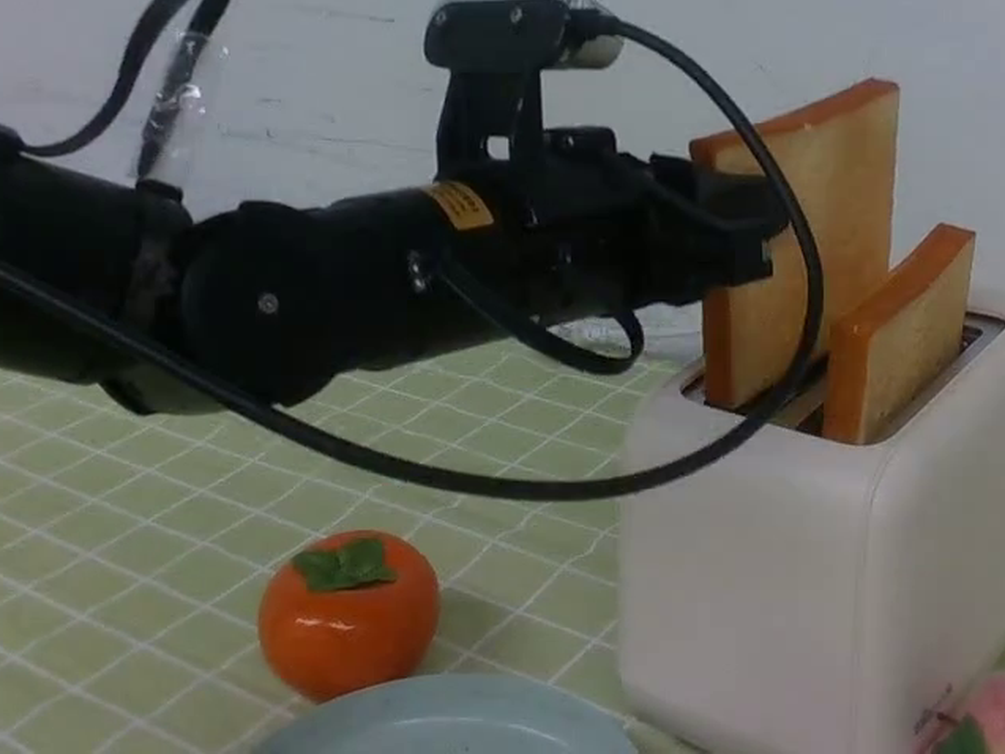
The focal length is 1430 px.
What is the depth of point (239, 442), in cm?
92.1
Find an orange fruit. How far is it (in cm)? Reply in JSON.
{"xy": [352, 598], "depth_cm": 64.8}
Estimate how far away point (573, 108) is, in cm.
101.6
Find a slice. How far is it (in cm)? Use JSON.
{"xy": [893, 349], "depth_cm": 55.1}
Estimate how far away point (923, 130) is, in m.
0.87
